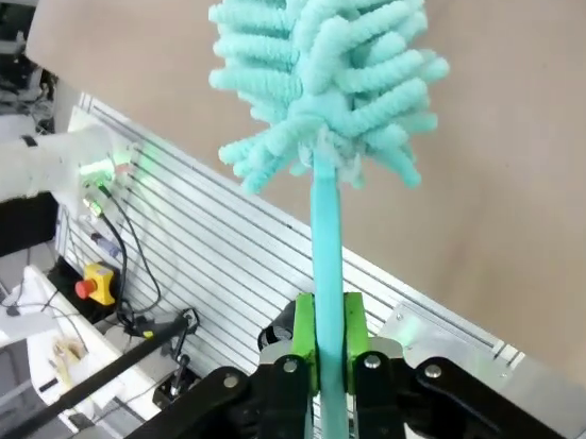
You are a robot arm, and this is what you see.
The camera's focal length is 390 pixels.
| sensor-to-pixel x=271, y=400 distance | 0.10m. |
| pixel x=104, y=374 depth (from camera) | 0.46m. |
| greater camera distance (pixel x=70, y=304, pixel x=381, y=371) | Pixel x=70, y=304. |
| pixel x=557, y=360 depth | 0.37m. |
| depth to pixel x=80, y=333 | 0.80m. |
| pixel x=114, y=222 distance from lens | 0.79m. |
